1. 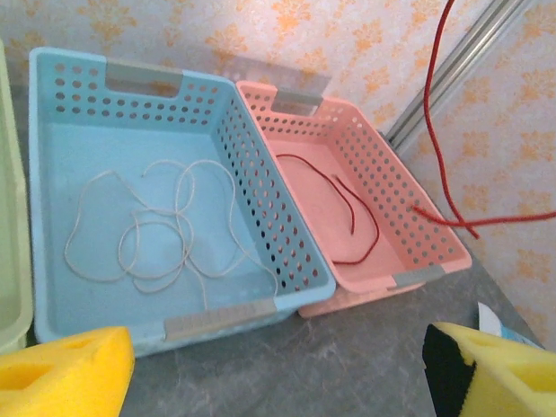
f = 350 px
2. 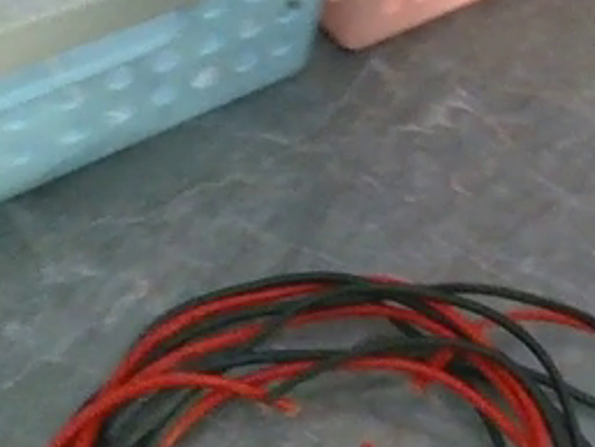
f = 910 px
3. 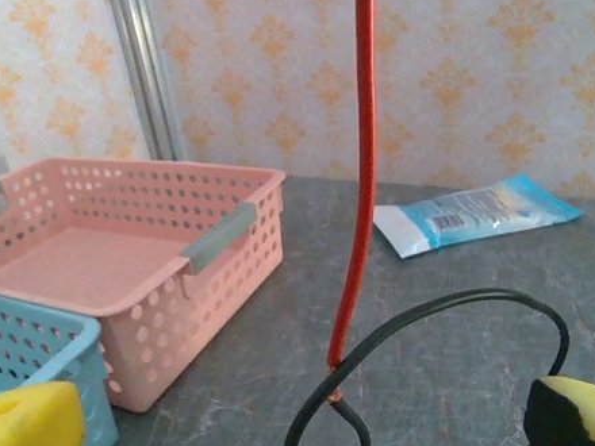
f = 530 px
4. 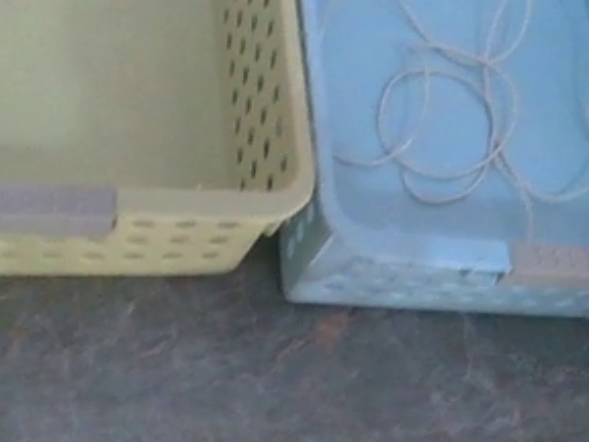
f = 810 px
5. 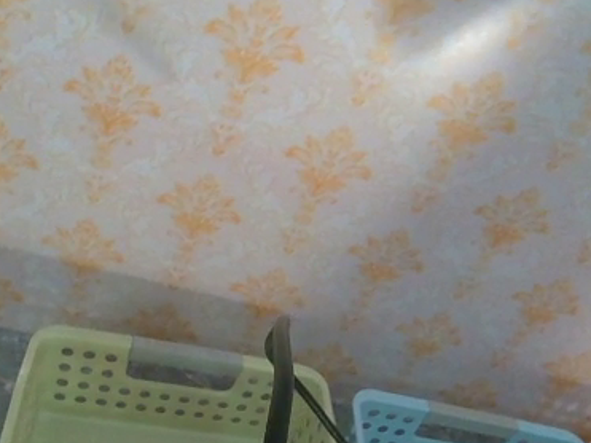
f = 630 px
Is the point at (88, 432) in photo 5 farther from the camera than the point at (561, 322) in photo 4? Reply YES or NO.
YES
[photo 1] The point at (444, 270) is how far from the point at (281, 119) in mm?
289mm
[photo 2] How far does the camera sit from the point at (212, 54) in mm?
282mm
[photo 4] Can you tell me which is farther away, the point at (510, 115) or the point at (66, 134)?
the point at (510, 115)
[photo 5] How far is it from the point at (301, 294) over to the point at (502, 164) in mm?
174mm
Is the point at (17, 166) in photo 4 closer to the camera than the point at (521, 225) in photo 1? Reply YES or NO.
YES
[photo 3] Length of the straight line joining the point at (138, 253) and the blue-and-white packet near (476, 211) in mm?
318mm
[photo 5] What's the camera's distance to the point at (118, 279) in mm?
473mm
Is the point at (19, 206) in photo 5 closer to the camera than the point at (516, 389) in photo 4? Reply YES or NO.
NO
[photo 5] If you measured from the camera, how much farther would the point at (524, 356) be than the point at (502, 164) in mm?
111mm
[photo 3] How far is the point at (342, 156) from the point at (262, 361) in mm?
378mm
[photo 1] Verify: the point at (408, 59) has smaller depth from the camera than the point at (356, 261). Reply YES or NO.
NO
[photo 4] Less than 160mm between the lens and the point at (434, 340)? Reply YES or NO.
NO
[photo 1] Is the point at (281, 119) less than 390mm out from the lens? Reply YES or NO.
NO
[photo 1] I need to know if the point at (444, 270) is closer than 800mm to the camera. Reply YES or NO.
YES
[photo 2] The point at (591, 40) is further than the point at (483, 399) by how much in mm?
114mm
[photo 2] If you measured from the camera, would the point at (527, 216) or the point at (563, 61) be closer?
the point at (527, 216)
